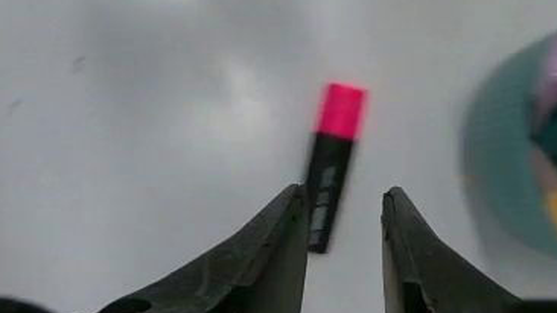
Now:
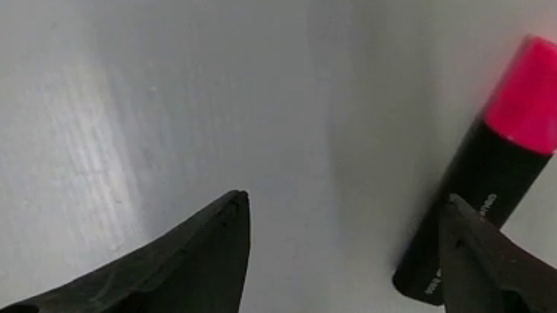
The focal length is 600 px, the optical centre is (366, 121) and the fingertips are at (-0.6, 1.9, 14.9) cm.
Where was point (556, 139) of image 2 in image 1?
[354, 129]
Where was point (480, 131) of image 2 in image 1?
[316, 134]
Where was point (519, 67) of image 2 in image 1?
[325, 98]
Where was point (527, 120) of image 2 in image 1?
[337, 123]
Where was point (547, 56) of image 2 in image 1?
[337, 89]
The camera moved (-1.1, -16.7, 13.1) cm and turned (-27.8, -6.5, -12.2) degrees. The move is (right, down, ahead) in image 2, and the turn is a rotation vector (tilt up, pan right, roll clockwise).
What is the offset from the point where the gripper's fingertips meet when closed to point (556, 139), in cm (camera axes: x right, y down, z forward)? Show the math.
In image 1: (354, 129)
Lens distortion: small
Without the rotation = (354, 129) rotated by (27.8, 6.5, 12.2) degrees = (458, -179)
Disparity in y = -179 - 139 = -318 px
Pixels from centre = -179 - 121 = -300 px
Depth = (focal length · move down - pixels from centre · move ahead) / disparity = (600 · (-16.7) - (-300) · 13.1) / (-318) = (-10020 - (-3930)) / (-318) = -6090 / (-318) = 19.2 cm
Right of the camera = (x - centre x) · depth / focal length = (556 - 366) · 19.2 / 600 = 6.1 cm
Down from the camera = (y - centre y) · depth / focal length = (139 - 121) · 19.2 / 600 = 0.6 cm
From the fingertips = (right, down, depth) - fingertips = (6.1, 0.6, 19.2) - (-0.6, 1.9, 14.9) = (6.7, -1.3, 4.3) cm
Would the fingertips close on that exact spot? no
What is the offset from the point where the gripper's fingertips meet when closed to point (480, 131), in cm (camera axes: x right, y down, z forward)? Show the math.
In image 1: (316, 134)
Lens distortion: small
Without the rotation = (316, 134) rotated by (27.8, 6.5, 12.2) degrees = (415, -181)
Disparity in y = -181 - 131 = -312 px
Pixels from centre = -181 - 121 = -302 px
Depth = (focal length · move down - pixels from centre · move ahead) / disparity = (600 · (-16.7) - (-302) · 13.1) / (-312) = (-10020 - (-3956.2)) / (-312) = -6063.8 / (-312) = 19.4 cm
Right of the camera = (x - centre x) · depth / focal length = (480 - 366) · 19.4 / 600 = 3.7 cm
Down from the camera = (y - centre y) · depth / focal length = (131 - 121) · 19.4 / 600 = 0.3 cm
From the fingertips = (right, down, depth) - fingertips = (3.7, 0.3, 19.4) - (-0.6, 1.9, 14.9) = (4.3, -1.6, 4.5) cm
Would the fingertips close on that exact spot? no
